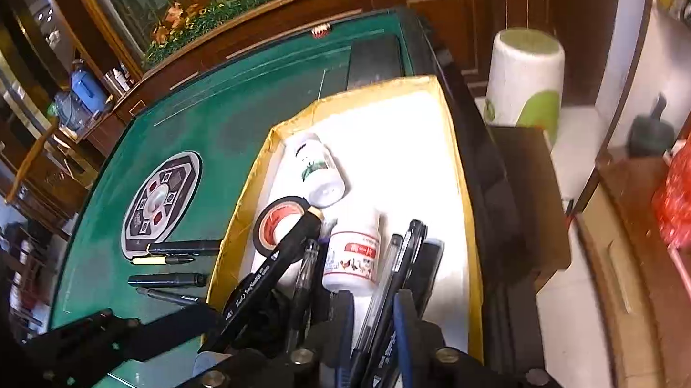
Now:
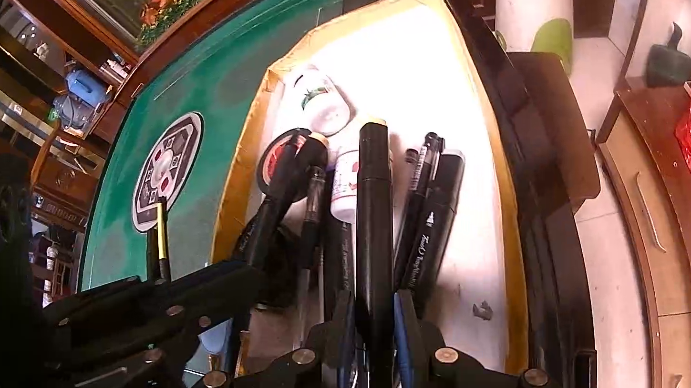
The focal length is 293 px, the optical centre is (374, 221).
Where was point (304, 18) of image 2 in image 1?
[309, 76]
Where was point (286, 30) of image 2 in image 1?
[291, 87]
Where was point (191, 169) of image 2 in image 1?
[186, 210]
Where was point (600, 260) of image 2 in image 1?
[570, 324]
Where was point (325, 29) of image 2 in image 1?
[330, 101]
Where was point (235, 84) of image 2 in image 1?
[236, 133]
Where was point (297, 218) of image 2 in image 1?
[288, 280]
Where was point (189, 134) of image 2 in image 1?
[187, 173]
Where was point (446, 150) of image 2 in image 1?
[427, 238]
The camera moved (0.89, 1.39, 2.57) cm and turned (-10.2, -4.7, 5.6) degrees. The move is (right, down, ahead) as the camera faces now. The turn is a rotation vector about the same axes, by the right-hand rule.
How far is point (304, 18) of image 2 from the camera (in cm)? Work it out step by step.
In image 1: (309, 76)
Lens distortion: too large to triangulate
Depth ≈ 34.4 cm
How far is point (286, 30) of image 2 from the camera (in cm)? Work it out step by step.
In image 1: (291, 87)
Lens distortion: too large to triangulate
Depth ≈ 34.8 cm
